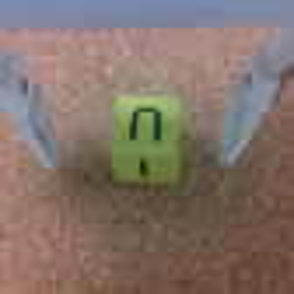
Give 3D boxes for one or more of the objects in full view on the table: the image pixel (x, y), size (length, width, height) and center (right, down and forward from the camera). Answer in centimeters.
yellow-green cube: [145, 134]; [6.3, 3.3, 4.0]; [0.2, -1.5, 20.3] cm

